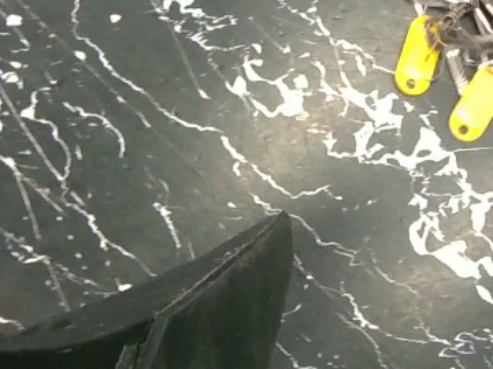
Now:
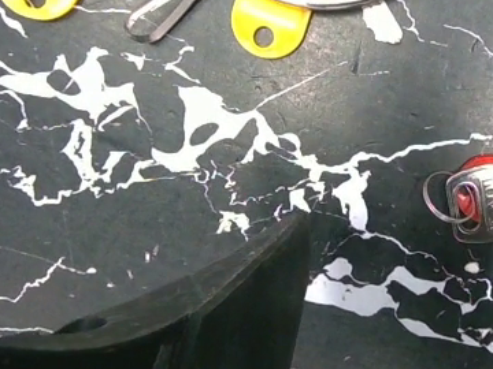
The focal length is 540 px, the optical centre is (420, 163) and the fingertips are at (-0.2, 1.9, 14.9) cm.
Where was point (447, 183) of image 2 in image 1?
out of view
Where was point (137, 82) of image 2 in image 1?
[405, 117]
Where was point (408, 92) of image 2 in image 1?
out of view
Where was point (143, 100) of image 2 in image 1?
[403, 126]
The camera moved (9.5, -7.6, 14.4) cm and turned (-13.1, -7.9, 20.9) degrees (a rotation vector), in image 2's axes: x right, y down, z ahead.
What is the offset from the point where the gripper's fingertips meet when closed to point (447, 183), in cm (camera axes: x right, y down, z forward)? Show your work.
Same point in image 1: out of view, so can't triangulate
Estimated depth: about 17.2 cm
Right of the camera = (x - centre x) * depth / focal length = (447 - 420) * 17.2 / 540 = 0.9 cm
Down from the camera = (y - centre y) * depth / focal length = (183 - 163) * 17.2 / 540 = 0.6 cm
From the fingertips = (right, down, depth) - fingertips = (0.9, 0.6, 17.2) - (-0.2, 1.9, 14.9) = (1.1, -1.3, 2.3) cm
Would closing now pinch that exact spot? no
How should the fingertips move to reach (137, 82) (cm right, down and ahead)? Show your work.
Same point in image 1: (405, 117)
Lens distortion: small
Corrected for the turn = (405, 117) rotated by (13.1, 7.9, -20.9) degrees = (440, -15)
Disparity in x = 440 - 137 = 303 px
Pixels from centre = 440 - 420 = 20 px
Depth = (focal length * move right - pixels from centre * move ahead) / disparity = (540 * 9.5 - 20 * 14.4) / 303 = (5130 - 288) / 303 = 4842 / 303 = 16.0 cm
Right of the camera = (x - centre x) * depth / focal length = (137 - 420) * 16.0 / 540 = -8.4 cm
Down from the camera = (y - centre y) * depth / focal length = (82 - 163) * 16.0 / 540 = -2.4 cm
From the fingertips = (right, down, depth) - fingertips = (-8.4, -2.4, 16.0) - (-0.2, 1.9, 14.9) = (-8.2, -4.3, 1.1) cm
Would closing now pinch that exact spot? no
